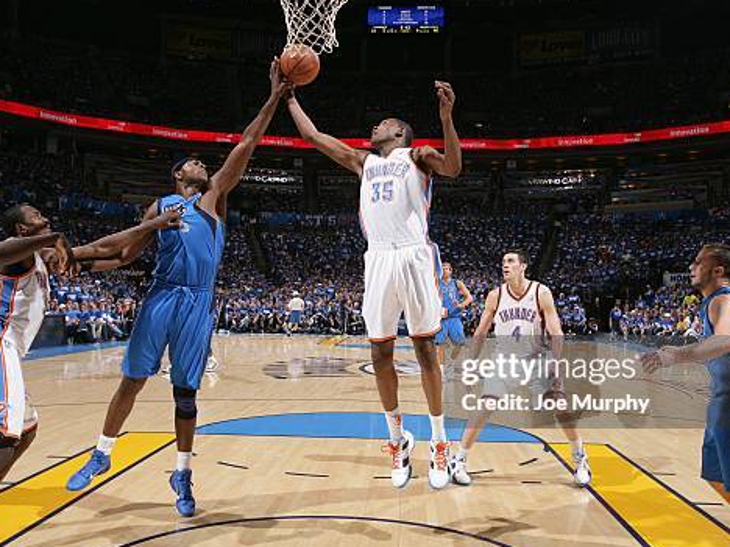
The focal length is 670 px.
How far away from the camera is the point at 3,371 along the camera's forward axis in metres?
3.06

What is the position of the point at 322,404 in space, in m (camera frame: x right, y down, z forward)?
(-0.53, 1.63, 8.28)

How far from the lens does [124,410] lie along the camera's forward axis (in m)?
3.98

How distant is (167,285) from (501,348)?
116 inches

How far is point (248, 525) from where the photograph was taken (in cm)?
373

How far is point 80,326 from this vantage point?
17.6 m

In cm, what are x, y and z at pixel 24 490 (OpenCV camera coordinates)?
(-222, 141, 432)

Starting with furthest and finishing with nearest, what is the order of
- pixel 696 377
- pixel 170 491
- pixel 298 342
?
pixel 298 342, pixel 696 377, pixel 170 491

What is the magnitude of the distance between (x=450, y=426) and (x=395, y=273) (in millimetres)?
3341

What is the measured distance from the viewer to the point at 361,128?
33.0 m

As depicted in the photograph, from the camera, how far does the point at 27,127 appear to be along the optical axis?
28.4 meters

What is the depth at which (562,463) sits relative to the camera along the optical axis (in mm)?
5365

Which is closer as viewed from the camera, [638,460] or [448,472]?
[448,472]

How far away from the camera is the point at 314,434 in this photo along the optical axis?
6.42 meters

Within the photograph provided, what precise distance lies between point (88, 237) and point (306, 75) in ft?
82.7

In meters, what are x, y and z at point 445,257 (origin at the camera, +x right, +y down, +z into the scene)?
(3.58, -0.69, 29.80)

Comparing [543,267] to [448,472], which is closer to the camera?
[448,472]

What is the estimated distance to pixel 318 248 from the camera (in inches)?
1228

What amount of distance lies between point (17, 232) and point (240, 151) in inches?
53.0

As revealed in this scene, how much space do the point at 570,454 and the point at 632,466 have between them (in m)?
0.55

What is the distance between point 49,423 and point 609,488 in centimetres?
532

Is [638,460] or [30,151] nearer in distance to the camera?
[638,460]

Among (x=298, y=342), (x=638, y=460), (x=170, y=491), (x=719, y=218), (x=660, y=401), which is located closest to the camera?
(x=170, y=491)
